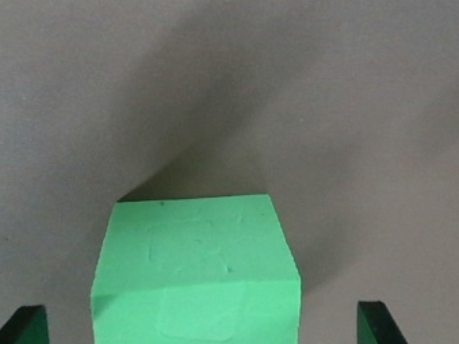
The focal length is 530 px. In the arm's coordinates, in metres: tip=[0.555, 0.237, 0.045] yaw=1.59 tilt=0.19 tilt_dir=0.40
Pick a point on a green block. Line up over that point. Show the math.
Green block: at (197, 324)
Going straight down, the gripper lands at: (203, 312)
Offset right in the picture ≈ -0.002 m
Offset up in the picture ≈ 0.006 m (measured in the arm's xy plane; from this camera angle, the point appears below the landing spot)
Picture right, in the arm's axes = (cos(yaw), sin(yaw)) = (cos(1.59), sin(1.59)) = (-0.019, 1.000)
Picture up, in the arm's axes = (-sin(yaw), cos(yaw)) = (-1.000, -0.019)
Move = offset right * picture right + offset up * picture up = -0.002 * (-0.019, 1.000) + 0.006 * (-1.000, -0.019) = (-0.006, -0.002) m
New position = tip + move = (0.555, 0.237) + (-0.006, -0.002) = (0.549, 0.235) m
Distance to move = sqrt((-0.006)^2 + (-0.002)^2) = 0.006 m
Lined up already (within 0.02 m)? 0.006 < 0.02, so yes
